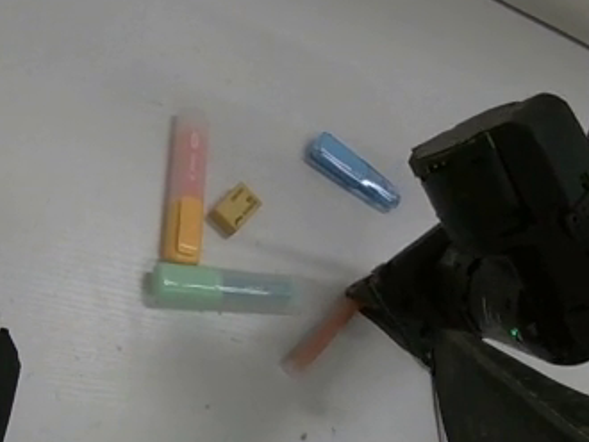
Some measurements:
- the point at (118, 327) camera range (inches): 16.4
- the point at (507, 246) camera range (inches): 12.6
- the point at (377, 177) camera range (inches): 22.0
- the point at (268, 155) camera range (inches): 20.8
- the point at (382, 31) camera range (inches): 25.7
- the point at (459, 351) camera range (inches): 5.3
